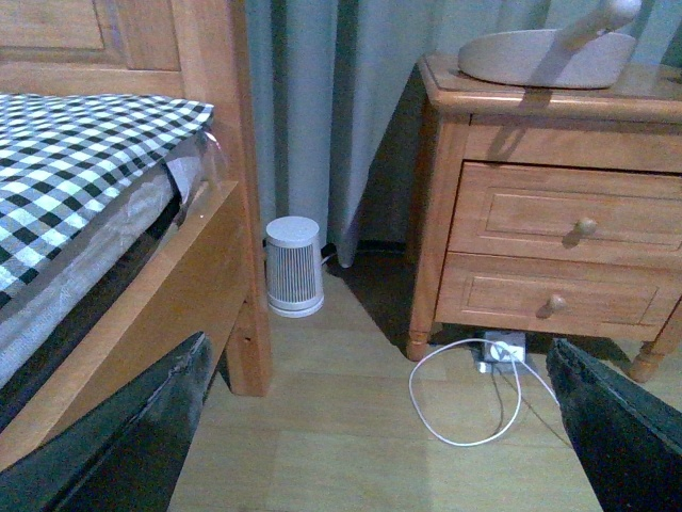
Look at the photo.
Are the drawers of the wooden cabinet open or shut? The cabinet's drawers are shut.
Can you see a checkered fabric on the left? Yes, you can.
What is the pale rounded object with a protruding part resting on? The top of the wooden cabinet.
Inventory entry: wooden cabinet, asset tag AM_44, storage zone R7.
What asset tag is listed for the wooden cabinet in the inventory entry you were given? The wooden cabinet's asset tag is AM_44.
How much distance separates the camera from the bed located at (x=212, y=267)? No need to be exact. 436 mm.
